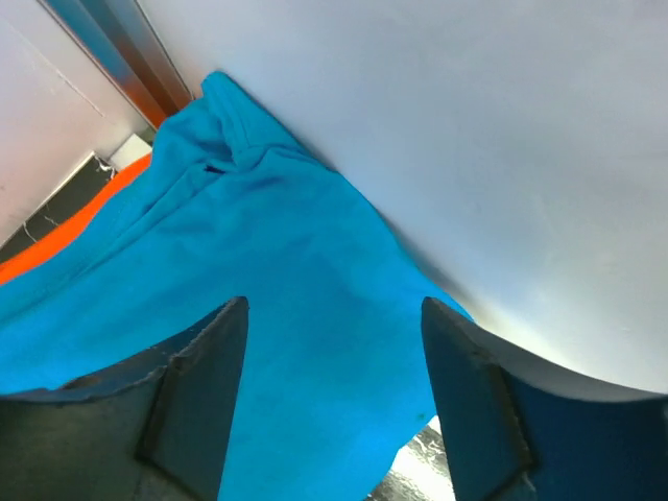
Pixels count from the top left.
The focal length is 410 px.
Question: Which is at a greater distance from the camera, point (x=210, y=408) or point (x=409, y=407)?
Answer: point (x=409, y=407)

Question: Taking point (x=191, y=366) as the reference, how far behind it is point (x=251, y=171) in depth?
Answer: 0.120 m

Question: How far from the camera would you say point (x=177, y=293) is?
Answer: 0.218 m

